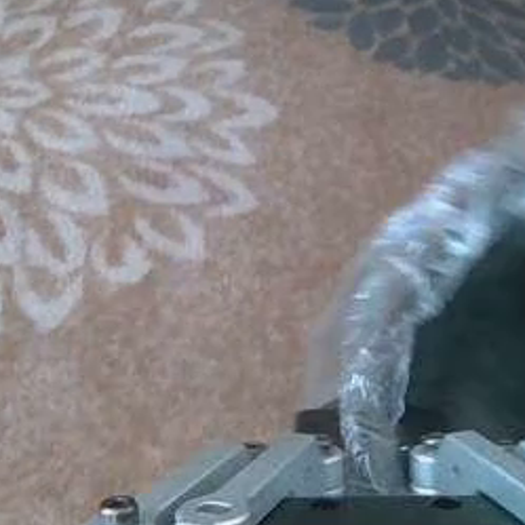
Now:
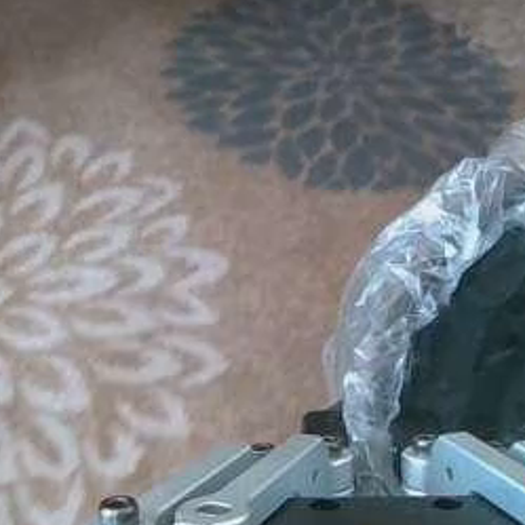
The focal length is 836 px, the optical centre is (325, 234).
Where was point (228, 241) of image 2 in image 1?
[282, 93]
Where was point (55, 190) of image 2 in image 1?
[115, 14]
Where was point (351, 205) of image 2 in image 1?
[416, 86]
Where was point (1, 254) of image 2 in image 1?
[46, 59]
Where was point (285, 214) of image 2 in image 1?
[346, 80]
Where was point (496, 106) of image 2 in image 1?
out of view
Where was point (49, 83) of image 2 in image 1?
out of view
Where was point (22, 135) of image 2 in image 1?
out of view
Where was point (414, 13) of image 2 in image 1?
out of view
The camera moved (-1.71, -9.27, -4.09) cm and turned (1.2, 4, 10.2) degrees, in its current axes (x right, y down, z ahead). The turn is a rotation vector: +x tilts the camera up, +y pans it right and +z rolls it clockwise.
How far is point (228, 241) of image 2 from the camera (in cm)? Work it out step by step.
Match in image 1: (282, 93)
Lens distortion: small
Without the rotation = (282, 93) rotated by (-1.2, -4, -10.2) degrees = (201, 125)
Parallax in y = 125 - 241 = -116 px
Pixels from centre = 125 - 234 = -109 px
Depth = (focal length * move down - pixels from centre * move ahead) / parallax = (836 * (-9.27) - (-109) * (-4.09)) / (-116) = (-7749.72 - 445.81) / (-116) = -8195.53 / (-116) = 70.7 cm
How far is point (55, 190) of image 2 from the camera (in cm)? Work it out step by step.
Match in image 1: (115, 14)
Lens distortion: small
Without the rotation = (115, 14) rotated by (-1.2, -4, -10.2) degrees = (18, 74)
Parallax in y = 74 - 190 = -116 px
Pixels from centre = 74 - 234 = -160 px
Depth = (focal length * move down - pixels from centre * move ahead) / parallax = (836 * (-9.27) - (-160) * (-4.09)) / (-116) = (-7749.72 - 654.4) / (-116) = -8404.12 / (-116) = 72.4 cm
